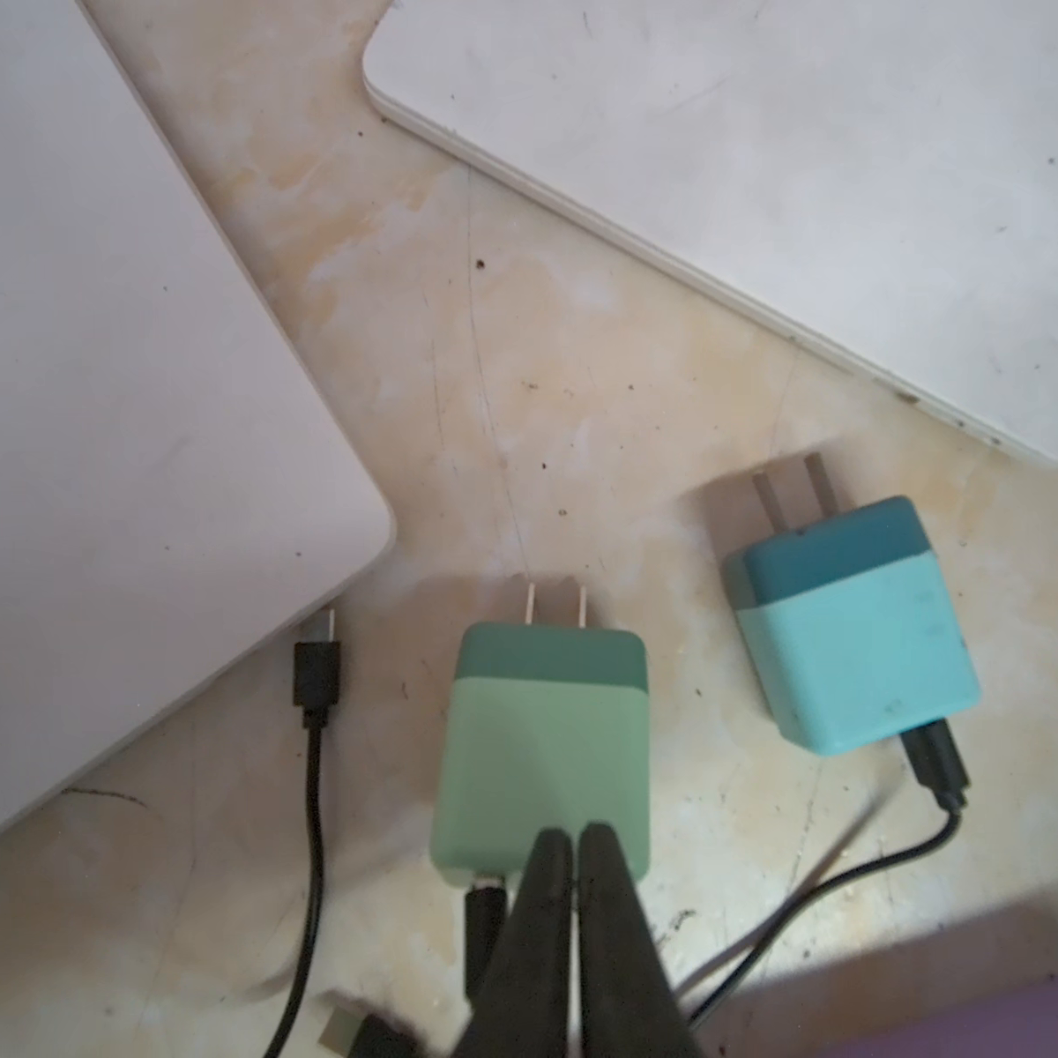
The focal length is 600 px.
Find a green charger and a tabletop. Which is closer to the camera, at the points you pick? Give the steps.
Green charger: pixel (546, 733), depth ≈ 11.7 cm
Tabletop: pixel (541, 368), depth ≈ 16.0 cm
Comparison: 11.7 < 16.0
Answer: green charger
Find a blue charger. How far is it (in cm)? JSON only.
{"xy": [850, 632], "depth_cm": 12.7}
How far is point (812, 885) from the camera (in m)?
0.145
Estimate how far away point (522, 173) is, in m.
0.155
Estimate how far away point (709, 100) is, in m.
0.157
